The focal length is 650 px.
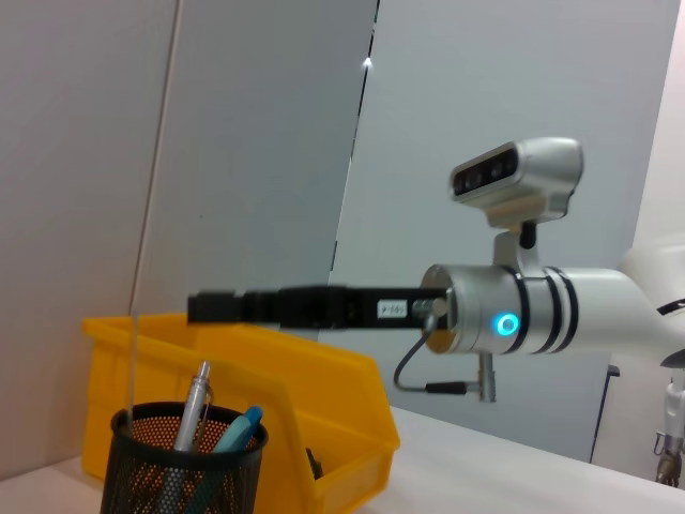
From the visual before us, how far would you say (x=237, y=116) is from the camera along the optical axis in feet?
2.15

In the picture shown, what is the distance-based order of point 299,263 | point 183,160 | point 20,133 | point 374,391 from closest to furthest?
point 20,133 → point 374,391 → point 183,160 → point 299,263

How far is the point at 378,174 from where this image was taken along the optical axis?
92.3 centimetres

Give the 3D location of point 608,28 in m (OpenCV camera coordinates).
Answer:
(0.358, -0.304, 0.865)

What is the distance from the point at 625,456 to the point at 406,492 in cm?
224.1

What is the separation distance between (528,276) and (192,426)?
0.23m

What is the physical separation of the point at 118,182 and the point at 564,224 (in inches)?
23.70

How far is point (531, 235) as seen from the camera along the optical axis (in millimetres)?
427

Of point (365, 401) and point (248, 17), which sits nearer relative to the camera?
point (365, 401)

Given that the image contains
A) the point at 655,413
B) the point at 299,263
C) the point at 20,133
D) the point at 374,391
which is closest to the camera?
the point at 20,133

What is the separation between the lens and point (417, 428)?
78.0 centimetres

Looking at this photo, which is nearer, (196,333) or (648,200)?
(196,333)

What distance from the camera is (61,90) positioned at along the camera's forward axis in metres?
0.46

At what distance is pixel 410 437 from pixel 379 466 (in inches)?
10.14

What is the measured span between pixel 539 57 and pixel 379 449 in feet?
2.00

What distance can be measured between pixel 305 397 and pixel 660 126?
2391 mm

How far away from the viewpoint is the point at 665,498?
68.6 cm

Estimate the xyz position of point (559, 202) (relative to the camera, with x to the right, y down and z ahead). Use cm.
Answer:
(13.6, -3.5, 40.0)

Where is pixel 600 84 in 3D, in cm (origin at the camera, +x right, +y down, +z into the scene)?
(35.1, -23.3, 87.1)

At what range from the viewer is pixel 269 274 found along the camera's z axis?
30.79 inches

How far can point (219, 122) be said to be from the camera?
632 mm

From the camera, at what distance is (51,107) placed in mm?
456

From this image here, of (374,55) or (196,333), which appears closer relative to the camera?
(196,333)
